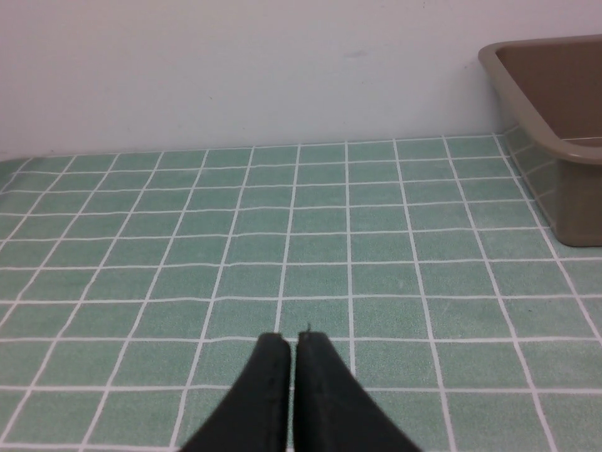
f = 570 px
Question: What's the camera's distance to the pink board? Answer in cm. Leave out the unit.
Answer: not in this picture

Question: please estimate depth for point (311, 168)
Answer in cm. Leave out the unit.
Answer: 54.0

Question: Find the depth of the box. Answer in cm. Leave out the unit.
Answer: 34.5

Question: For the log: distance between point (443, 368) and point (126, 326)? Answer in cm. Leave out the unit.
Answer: 20.2

